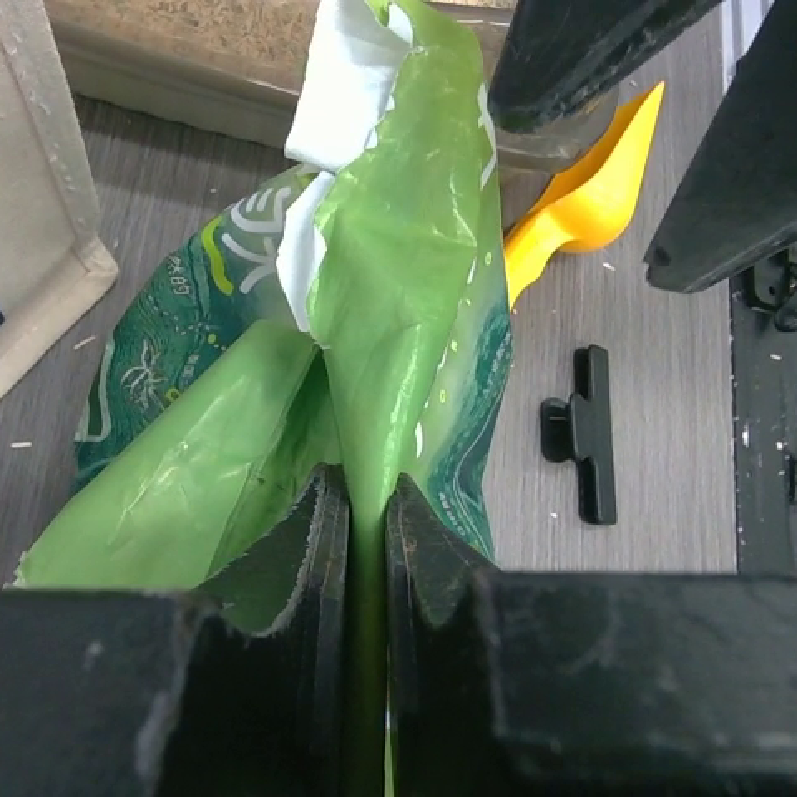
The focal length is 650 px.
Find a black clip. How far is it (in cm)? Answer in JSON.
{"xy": [578, 427], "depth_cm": 34.7}
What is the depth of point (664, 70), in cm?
45.3
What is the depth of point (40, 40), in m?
0.16
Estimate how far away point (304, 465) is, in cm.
14.9
